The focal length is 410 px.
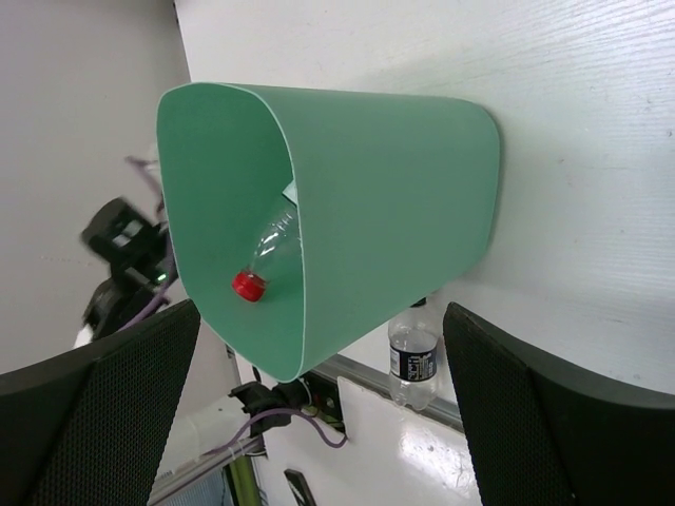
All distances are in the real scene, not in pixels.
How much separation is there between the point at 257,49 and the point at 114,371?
64.8 centimetres

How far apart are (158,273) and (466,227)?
1.189ft

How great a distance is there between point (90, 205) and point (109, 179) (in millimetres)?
62

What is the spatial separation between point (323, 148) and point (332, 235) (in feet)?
0.168

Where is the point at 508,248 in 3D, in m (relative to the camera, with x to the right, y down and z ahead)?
(0.174, -0.011, 0.418)

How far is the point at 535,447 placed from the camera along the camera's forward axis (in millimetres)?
79

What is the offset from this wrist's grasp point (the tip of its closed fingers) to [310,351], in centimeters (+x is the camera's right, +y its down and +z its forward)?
(-1.1, 4.3, 12.0)

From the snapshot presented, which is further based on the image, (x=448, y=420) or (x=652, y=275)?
(x=448, y=420)

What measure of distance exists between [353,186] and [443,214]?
11.1 cm

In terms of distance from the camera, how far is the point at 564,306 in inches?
15.40

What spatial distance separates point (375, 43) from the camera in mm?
469

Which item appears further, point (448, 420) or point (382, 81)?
point (448, 420)

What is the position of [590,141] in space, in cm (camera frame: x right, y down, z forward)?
(20.9, -9.7, 33.8)

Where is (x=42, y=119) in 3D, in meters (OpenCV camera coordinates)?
(-0.532, -0.252, 0.736)

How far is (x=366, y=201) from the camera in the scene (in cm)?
26.3

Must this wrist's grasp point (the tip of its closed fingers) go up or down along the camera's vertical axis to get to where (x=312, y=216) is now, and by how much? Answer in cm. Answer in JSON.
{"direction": "up", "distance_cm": 4.1}

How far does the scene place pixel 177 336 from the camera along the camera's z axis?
130 millimetres

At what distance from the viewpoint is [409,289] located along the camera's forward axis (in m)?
0.331

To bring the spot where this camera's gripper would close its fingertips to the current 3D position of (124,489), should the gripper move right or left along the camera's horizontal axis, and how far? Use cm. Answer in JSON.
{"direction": "left", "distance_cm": 4.5}

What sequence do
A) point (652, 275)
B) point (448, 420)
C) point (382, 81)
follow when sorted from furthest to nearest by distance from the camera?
point (448, 420)
point (382, 81)
point (652, 275)

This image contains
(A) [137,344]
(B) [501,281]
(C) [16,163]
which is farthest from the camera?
(C) [16,163]

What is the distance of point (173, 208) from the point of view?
0.381 meters

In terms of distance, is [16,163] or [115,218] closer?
[115,218]

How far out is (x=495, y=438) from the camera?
9.9 cm

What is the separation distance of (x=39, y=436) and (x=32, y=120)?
865mm

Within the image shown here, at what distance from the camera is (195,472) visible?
0.966m

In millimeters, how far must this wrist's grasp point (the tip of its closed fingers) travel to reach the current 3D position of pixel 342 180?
116
